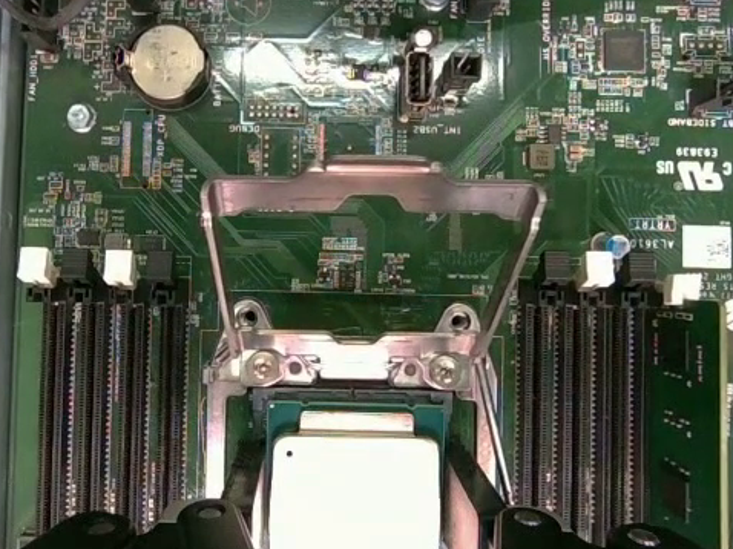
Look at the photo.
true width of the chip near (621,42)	0.011 meters
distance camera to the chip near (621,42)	0.164 meters
